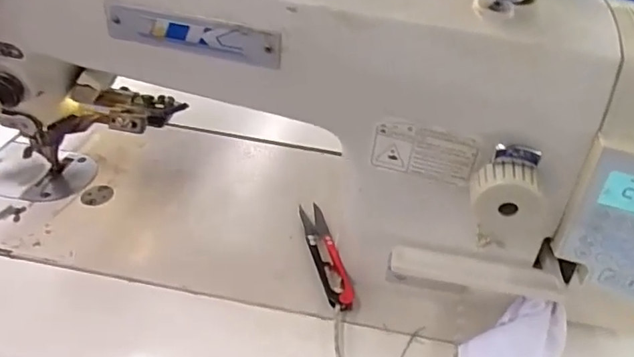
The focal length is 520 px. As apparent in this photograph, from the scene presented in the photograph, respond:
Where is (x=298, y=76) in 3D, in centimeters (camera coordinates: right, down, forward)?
(-0.9, -5.9, 29.7)

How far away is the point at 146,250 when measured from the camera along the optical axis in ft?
1.403

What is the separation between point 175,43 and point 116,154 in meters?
0.230

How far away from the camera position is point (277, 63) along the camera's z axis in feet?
0.964

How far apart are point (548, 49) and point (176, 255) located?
312 mm

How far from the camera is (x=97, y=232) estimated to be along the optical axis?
1.445ft

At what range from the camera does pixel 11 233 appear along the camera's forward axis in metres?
0.437

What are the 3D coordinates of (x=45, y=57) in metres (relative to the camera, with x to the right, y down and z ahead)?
(-0.170, -0.079, 0.352)

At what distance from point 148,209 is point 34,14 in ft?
0.604

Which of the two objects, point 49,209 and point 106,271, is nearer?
point 106,271

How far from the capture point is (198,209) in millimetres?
464

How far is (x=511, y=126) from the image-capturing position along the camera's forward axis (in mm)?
274

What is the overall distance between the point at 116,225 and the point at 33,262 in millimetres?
59

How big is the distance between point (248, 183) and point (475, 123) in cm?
25.8

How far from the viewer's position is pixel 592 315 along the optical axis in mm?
361

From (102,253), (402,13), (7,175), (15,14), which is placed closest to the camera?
(402,13)

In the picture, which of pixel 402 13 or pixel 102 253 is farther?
pixel 102 253

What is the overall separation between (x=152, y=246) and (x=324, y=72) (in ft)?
0.725

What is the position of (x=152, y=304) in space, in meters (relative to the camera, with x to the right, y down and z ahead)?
(-0.113, 0.087, 0.396)

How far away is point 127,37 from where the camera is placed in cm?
31.4

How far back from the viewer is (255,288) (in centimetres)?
40.1

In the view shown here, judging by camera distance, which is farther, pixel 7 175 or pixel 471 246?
pixel 7 175

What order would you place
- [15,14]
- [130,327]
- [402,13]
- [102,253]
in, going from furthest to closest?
[102,253] → [130,327] → [15,14] → [402,13]
